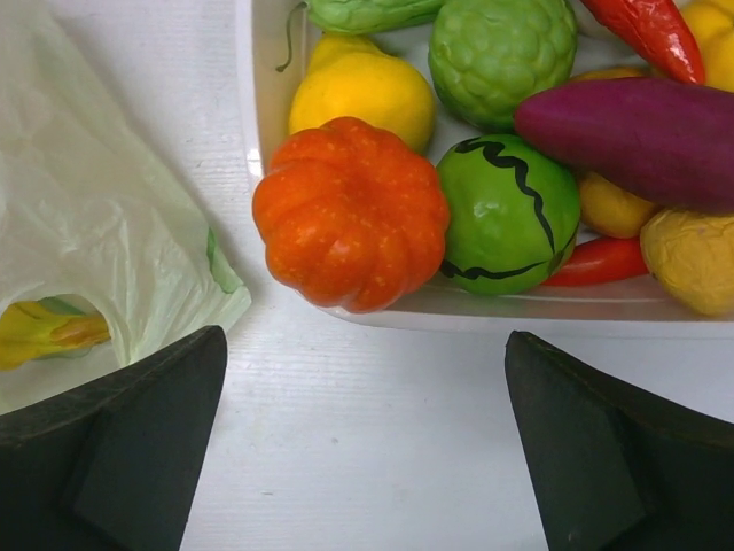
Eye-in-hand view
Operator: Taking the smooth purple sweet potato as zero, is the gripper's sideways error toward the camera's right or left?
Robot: left
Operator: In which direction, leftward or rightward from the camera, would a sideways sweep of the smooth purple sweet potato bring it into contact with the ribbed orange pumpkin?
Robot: leftward
